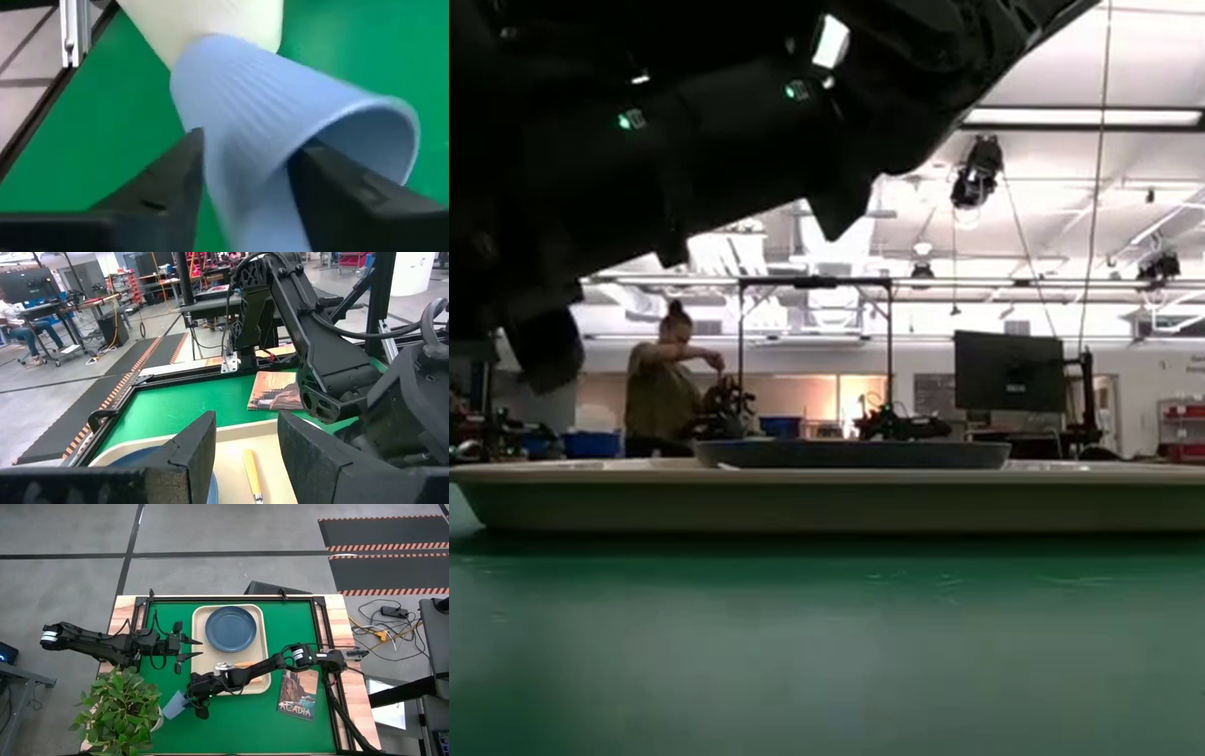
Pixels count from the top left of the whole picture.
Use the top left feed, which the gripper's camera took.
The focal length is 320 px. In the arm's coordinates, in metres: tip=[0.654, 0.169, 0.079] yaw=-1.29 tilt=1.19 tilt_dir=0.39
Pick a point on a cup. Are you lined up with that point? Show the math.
Cup: pixel (283, 122)
Where the gripper would land if lowered vertically: (253, 147)
Offset right in the picture ≈ 0.012 m
Offset up in the picture ≈ -0.003 m
Picture right, in the arm's axes = (cos(yaw), sin(yaw)) = (cos(-1.29), sin(-1.29)) = (0.277, -0.961)
Picture up, in the arm's axes = (-sin(yaw), cos(yaw)) = (0.961, 0.277)
Move = offset right · picture right + offset up · picture up = 0.012 · (0.277, -0.961) + (-0.003) · (0.961, 0.277) = (0.000, -0.012) m
Goal = tip + move = (0.654, 0.169) + (0.000, -0.012) = (0.654, 0.157) m
Length of the move = √(0.000² + (-0.012)²) = 0.012 m
Lined up (within 0.02 m)? 0.012 < 0.02, so yes
